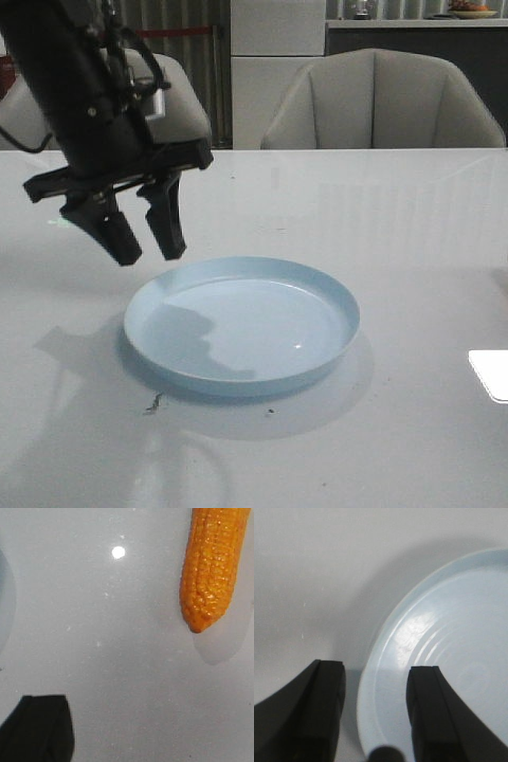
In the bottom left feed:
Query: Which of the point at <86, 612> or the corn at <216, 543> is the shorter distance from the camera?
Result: The corn at <216, 543>, by the look of it.
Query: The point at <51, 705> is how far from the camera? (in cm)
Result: Estimated at 10.5 cm.
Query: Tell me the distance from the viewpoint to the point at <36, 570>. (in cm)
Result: 33.9 cm.
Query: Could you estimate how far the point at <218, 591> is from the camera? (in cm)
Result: Its depth is about 26.5 cm.
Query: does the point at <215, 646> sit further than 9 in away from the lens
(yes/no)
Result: Yes.
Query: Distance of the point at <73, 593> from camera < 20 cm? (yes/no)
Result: No.
